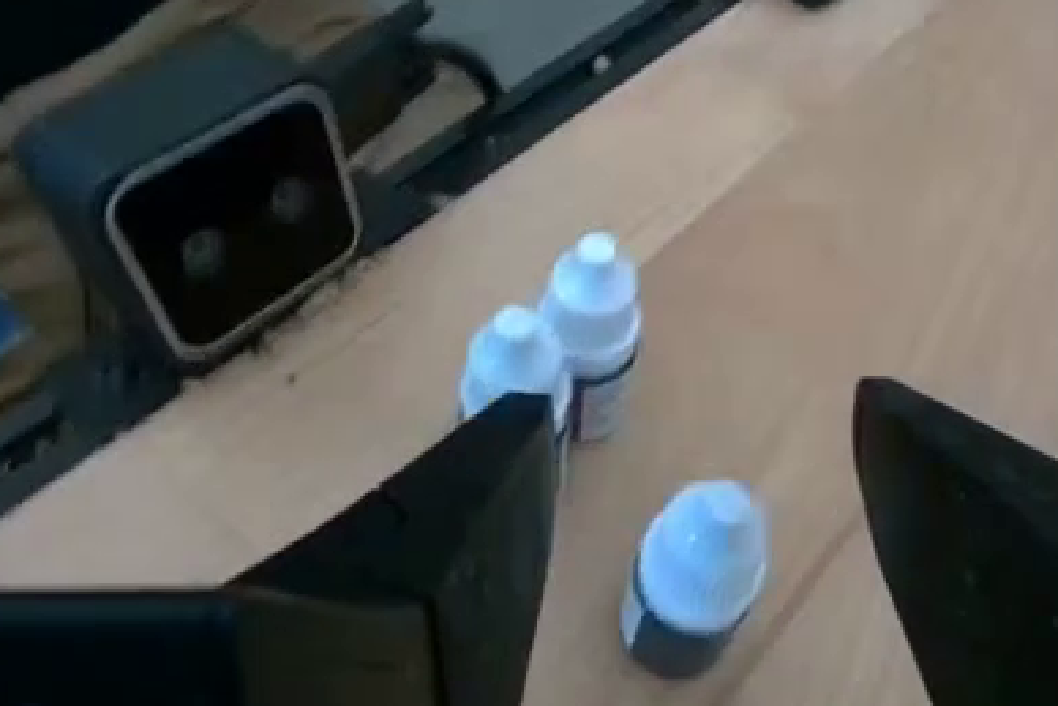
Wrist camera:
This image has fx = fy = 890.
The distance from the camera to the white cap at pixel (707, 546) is 11.8cm.
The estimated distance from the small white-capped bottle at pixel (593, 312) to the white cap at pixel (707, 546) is 4.1cm.
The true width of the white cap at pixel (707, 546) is 1.8cm.
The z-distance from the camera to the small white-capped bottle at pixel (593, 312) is 14.1cm.
